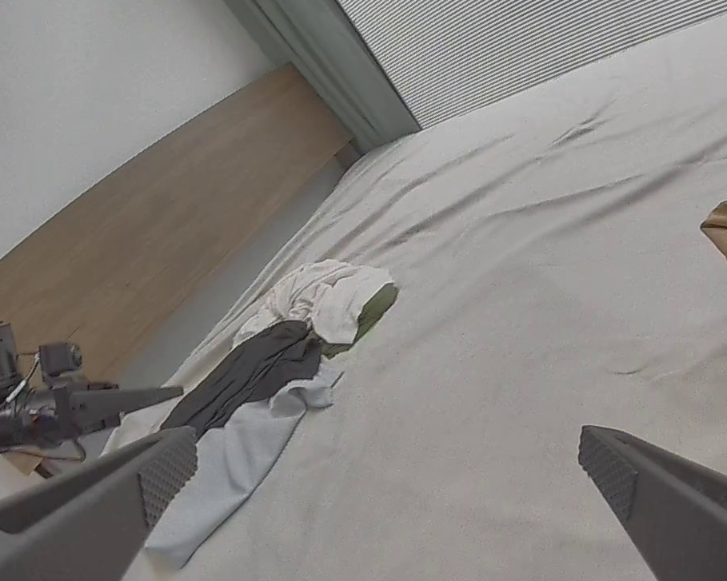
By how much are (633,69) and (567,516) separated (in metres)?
0.916

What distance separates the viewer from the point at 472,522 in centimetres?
32.6

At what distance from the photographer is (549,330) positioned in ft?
1.369

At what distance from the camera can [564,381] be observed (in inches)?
14.33

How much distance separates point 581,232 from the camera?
485mm

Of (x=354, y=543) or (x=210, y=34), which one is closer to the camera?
(x=354, y=543)

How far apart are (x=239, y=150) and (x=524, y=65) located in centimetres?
95.7

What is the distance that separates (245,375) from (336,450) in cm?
24.5

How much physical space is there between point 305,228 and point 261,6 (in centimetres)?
83.9

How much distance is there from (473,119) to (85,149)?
1.125 m

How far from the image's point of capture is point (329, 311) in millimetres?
693

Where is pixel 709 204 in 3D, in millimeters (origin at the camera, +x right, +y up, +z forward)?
(388, 83, 366)

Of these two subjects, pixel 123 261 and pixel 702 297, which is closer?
pixel 702 297

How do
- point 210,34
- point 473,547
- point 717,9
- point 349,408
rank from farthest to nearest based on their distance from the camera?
point 210,34
point 717,9
point 349,408
point 473,547

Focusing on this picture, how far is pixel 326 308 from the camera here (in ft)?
2.289

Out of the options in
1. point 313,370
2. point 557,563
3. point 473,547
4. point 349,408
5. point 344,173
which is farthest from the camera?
point 344,173

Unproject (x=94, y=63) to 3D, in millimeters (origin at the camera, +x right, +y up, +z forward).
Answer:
(-831, 653, 1009)

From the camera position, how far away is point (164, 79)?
1161mm

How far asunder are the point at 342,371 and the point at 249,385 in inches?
6.37

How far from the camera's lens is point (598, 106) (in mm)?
701

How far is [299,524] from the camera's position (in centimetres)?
43.6

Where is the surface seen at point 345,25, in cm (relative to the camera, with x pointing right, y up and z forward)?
(-7.4, 91.7, 125.9)

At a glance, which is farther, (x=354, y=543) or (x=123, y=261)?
(x=123, y=261)
